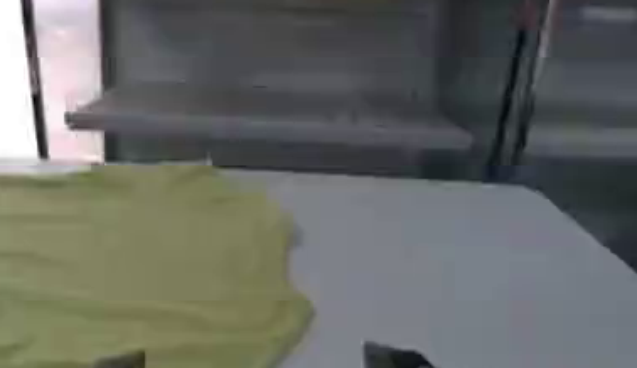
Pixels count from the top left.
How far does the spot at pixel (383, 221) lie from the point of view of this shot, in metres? About 0.591 metres.
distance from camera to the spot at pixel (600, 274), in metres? About 0.513 metres.
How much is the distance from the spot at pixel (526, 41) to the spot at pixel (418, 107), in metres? About 0.407 metres.
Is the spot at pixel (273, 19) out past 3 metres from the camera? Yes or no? No.
